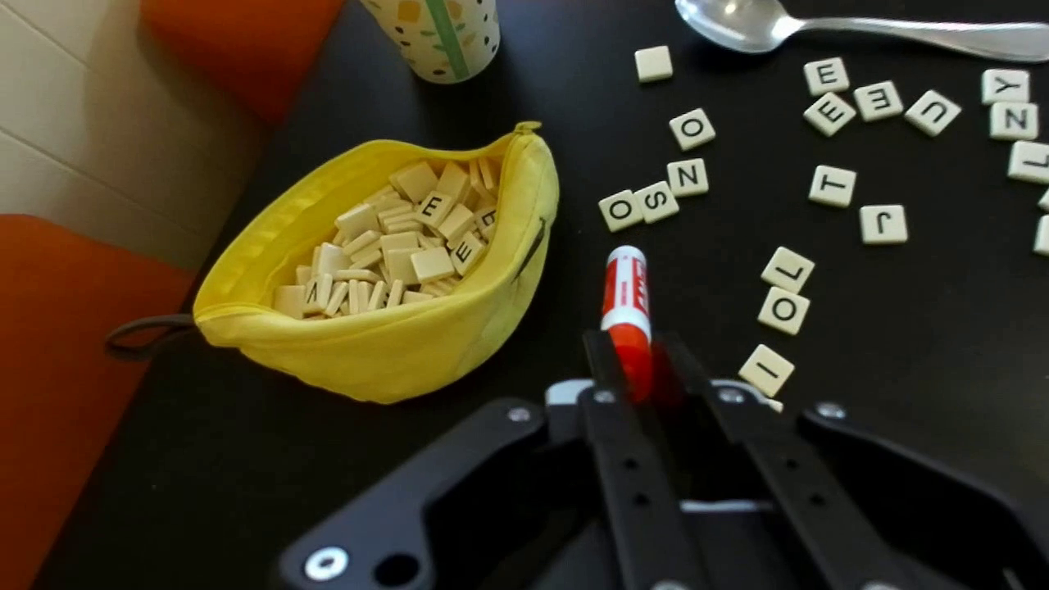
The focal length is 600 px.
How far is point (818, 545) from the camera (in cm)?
7.7
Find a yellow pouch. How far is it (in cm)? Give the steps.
Location: (426, 344)
Endpoints: (195, 296), (548, 251)
Apparent size = sqrt((548 - 195)^2 + (296 - 251)^2) = 356 px
Physical size ≈ 17.1 cm
Distance = focal length * physical size / apparent size = 600 * 17.1 / 356 = 28.8 cm
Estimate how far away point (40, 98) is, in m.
0.492
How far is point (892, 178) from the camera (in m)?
0.306
